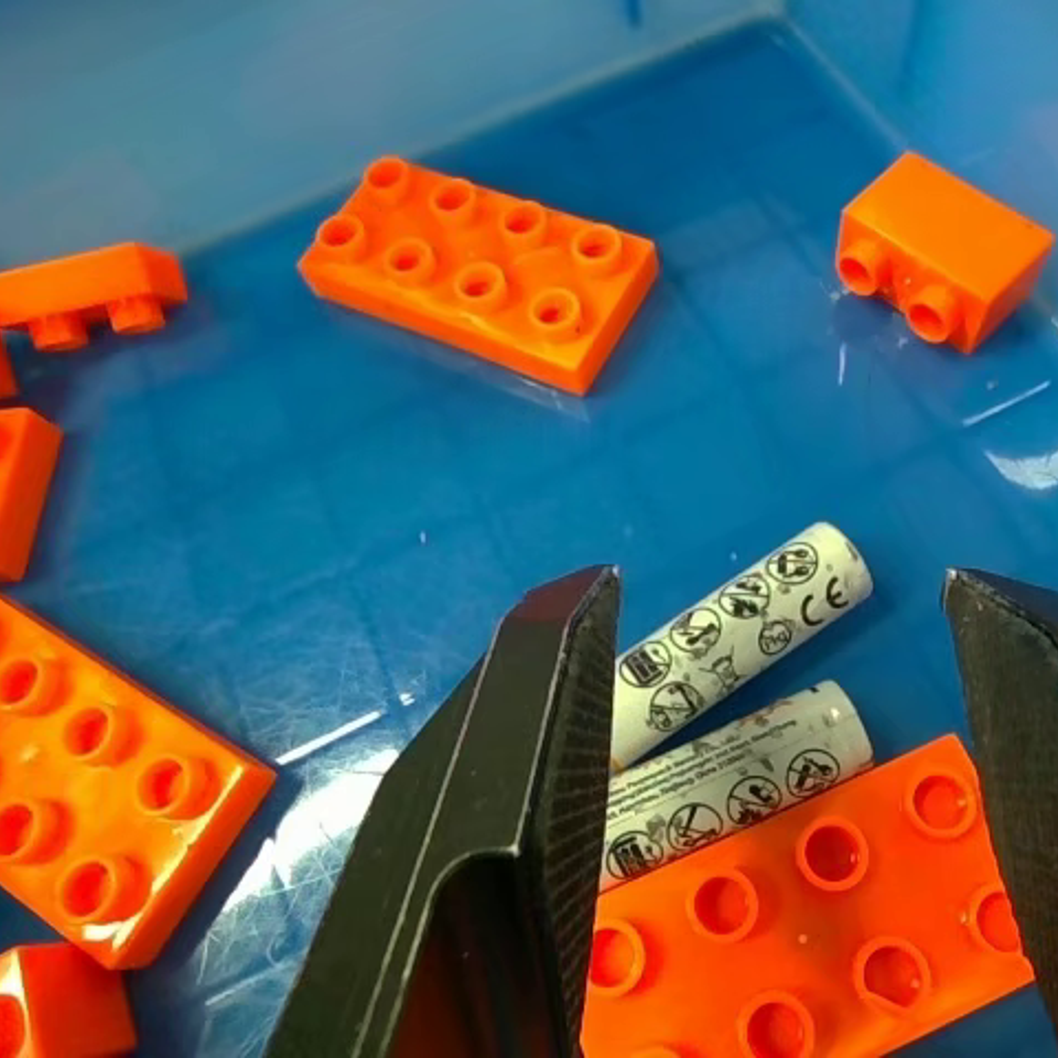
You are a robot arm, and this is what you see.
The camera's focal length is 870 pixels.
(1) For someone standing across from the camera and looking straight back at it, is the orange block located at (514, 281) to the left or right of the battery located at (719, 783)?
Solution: Right.
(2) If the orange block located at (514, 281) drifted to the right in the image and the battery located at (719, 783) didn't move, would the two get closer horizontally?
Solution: Yes.
